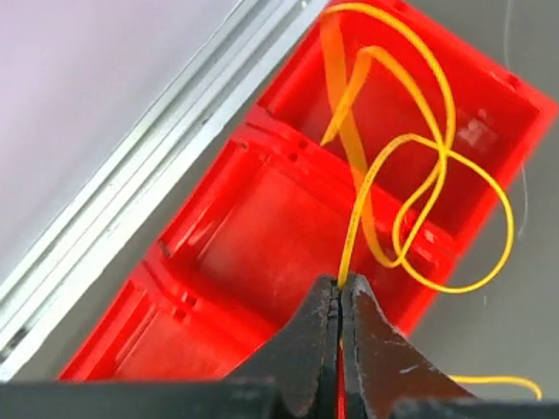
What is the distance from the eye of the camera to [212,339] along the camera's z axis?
0.35 m

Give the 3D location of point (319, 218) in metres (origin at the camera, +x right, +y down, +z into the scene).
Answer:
(0.031, 0.007, 0.422)

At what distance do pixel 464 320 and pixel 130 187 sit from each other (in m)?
0.29

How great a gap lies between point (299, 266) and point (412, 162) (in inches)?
4.59

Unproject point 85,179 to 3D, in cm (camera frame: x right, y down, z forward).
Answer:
(-16.2, -2.5, 48.3)

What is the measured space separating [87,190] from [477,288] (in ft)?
1.08

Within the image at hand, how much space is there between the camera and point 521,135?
1.119 ft

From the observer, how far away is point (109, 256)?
0.45 m

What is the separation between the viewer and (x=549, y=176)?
0.41 metres

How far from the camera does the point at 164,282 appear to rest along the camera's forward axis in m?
0.36

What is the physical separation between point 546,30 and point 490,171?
150 millimetres

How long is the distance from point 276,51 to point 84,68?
15.4 cm

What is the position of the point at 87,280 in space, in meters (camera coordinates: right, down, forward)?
(-0.149, 0.056, 0.446)

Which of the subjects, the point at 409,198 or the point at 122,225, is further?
the point at 122,225

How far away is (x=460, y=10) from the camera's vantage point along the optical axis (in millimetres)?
431

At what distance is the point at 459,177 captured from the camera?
1.301 ft

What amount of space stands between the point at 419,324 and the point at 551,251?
115 mm

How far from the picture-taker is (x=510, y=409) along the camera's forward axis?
0.03 metres

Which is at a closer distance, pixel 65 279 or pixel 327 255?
pixel 327 255

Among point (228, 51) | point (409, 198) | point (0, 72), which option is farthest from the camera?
point (228, 51)

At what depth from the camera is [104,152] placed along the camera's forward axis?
18.79 inches

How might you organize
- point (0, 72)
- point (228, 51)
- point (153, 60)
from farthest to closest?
point (228, 51)
point (153, 60)
point (0, 72)
